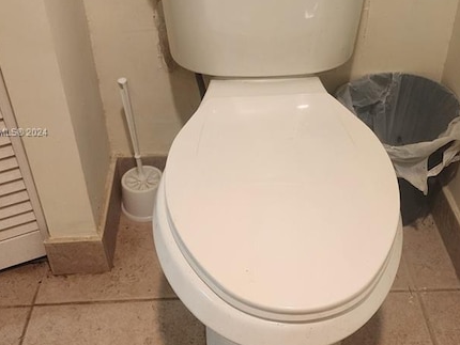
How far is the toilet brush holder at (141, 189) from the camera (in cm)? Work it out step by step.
Endpoints: (141, 164), (141, 221)
Real size ≈ 14.2 cm
Size in the image = 221 − 164 = 57 px
Focal length ≈ 550 px
Depth = focal length × real size ÷ size in the image = 550 × 14.2 ÷ 57 = 137.0 cm
